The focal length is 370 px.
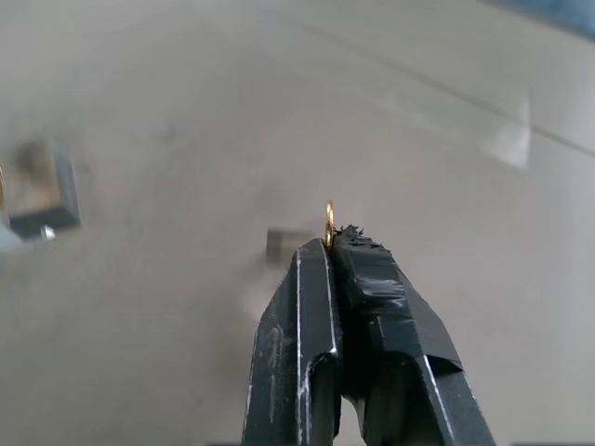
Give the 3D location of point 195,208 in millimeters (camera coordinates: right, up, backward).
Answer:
(-41, 5, -155)

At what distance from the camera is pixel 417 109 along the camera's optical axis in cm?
20.8

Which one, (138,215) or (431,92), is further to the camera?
(431,92)

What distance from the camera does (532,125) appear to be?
213 millimetres

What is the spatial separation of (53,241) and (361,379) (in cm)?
13.3

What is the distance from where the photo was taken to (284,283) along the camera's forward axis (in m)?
0.074

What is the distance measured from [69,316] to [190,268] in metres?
0.045

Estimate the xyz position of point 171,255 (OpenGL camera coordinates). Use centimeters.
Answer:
(-4.7, -1.3, -14.4)

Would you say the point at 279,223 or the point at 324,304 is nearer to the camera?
the point at 324,304

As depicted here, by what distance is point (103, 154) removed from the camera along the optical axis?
164mm

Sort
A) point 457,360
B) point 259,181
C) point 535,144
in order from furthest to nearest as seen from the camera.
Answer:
point 535,144 > point 259,181 > point 457,360

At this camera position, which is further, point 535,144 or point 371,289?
point 535,144

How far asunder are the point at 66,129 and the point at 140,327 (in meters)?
0.103

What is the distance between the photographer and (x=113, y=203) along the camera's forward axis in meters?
0.153

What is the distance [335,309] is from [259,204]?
3.86 inches

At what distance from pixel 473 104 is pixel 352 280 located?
19.2 cm

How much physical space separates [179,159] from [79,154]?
4.4 centimetres

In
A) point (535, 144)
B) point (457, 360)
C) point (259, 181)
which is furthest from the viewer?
point (535, 144)

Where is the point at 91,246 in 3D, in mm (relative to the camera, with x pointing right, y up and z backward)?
(-79, -10, -143)

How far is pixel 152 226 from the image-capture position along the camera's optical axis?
14.9cm

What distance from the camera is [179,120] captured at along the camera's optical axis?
0.588 ft

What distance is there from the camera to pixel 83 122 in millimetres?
171

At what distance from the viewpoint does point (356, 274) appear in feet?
0.231
